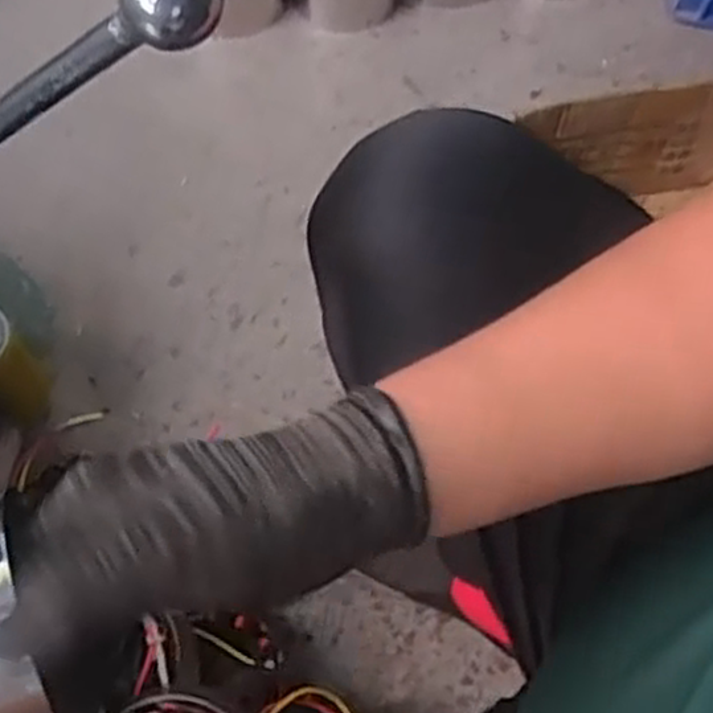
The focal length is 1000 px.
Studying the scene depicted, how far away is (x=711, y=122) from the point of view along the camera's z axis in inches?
37.16

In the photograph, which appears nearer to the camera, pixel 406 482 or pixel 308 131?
pixel 406 482

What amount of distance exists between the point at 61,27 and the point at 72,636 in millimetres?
872

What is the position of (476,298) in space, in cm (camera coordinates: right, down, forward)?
(6.1, -3.0, 51.5)

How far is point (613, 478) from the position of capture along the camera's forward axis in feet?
1.324

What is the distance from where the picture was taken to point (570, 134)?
909 mm

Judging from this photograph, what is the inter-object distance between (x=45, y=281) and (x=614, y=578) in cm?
68.1

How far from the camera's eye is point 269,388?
0.941m

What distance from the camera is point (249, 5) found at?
41.94 inches

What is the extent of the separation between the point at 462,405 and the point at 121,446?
61.7cm

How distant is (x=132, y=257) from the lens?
0.977 metres

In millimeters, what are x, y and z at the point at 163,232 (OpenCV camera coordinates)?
(-196, -126, 1001)

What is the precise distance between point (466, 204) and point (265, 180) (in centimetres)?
55.9

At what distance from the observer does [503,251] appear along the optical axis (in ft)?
1.672

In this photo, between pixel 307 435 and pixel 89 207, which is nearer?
pixel 307 435

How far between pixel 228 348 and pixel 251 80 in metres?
0.308

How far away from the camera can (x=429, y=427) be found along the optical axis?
364 mm

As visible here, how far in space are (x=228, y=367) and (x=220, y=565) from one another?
0.626 meters

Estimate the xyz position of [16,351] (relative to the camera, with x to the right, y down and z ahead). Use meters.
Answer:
(-0.310, -0.005, 0.892)

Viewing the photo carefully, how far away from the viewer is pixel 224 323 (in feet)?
3.138
